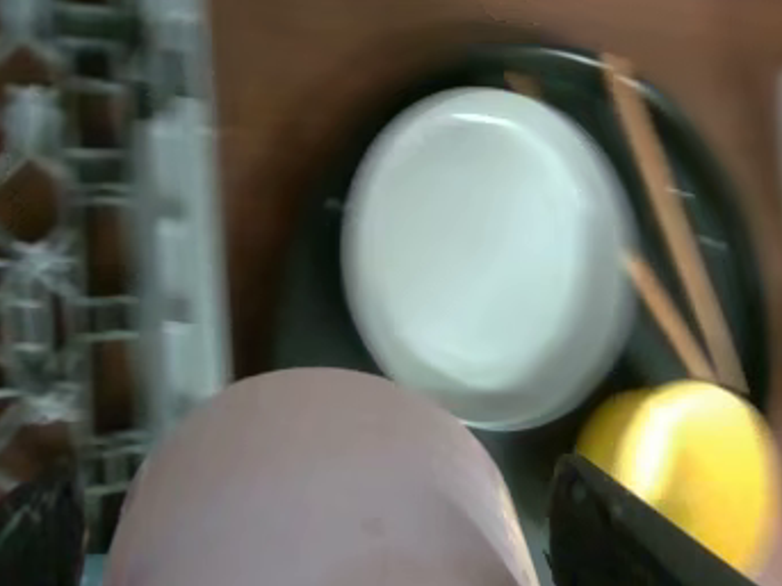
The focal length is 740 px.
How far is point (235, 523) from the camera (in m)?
0.079
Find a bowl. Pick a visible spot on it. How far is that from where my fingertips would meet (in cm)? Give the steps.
Where the fingertips would meet: pixel (315, 498), depth ≈ 9.5 cm
Bowl: pixel (486, 224), depth ≈ 42.8 cm
Forward = object depth - fingertip depth = 42.8 - 9.5 = 33.3 cm
Right of the fingertips ≈ 9.5 cm
Down from the fingertips ≈ -4.1 cm
Total distance = √(forward² + right² + down²) = √(33.3² + 9.5² + (-4.1)²) = 34.9 cm
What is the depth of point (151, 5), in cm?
28.6
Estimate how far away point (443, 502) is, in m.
0.085
